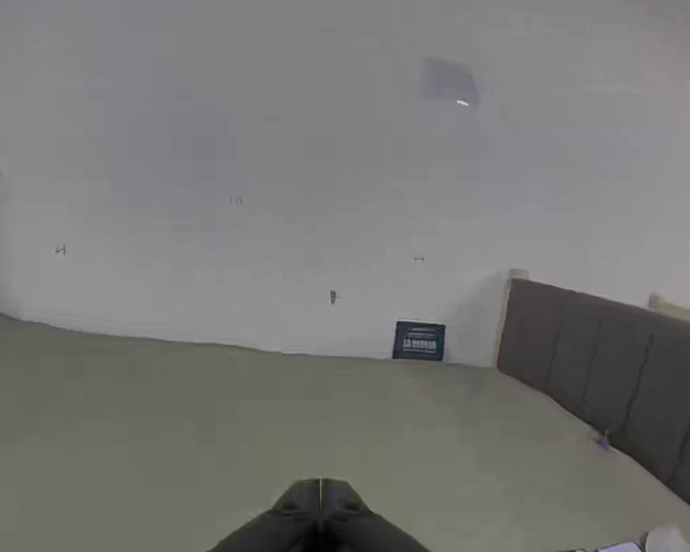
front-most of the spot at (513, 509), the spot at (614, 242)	spot at (513, 509)
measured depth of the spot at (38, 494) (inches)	13.6
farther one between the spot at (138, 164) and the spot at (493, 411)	spot at (138, 164)
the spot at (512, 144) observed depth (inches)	50.5
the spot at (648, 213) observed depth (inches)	54.3
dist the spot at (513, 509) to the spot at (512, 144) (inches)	47.3
